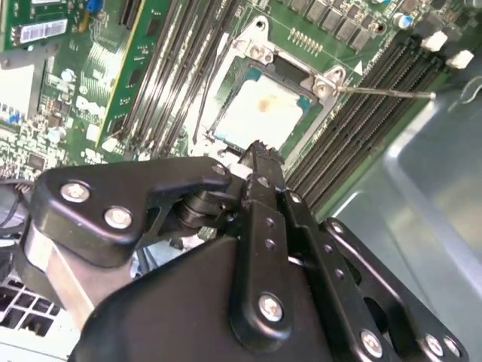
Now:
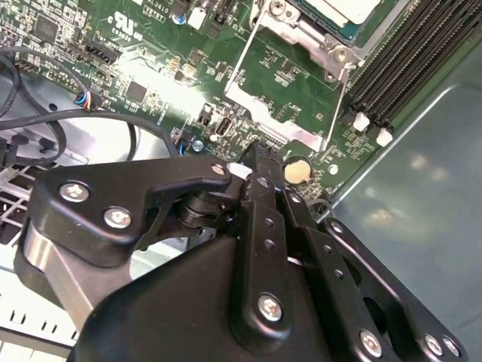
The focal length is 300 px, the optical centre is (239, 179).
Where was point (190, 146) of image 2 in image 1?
hidden
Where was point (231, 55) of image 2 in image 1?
hidden
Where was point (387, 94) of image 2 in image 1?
[308, 196]
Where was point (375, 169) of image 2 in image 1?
hidden
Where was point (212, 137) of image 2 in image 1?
hidden
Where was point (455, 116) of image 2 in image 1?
[356, 222]
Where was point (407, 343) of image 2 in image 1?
on the gripper
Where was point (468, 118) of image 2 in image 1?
[362, 228]
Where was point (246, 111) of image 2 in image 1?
hidden
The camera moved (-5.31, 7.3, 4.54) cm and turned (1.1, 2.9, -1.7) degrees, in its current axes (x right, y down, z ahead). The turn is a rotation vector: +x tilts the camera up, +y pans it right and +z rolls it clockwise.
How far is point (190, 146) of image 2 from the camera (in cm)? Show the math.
In image 1: hidden, so can't triangulate
Estimated depth ≈ 21.2 cm
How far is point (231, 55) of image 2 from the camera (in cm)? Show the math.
In image 1: hidden, so can't triangulate
Estimated depth ≈ 17.9 cm
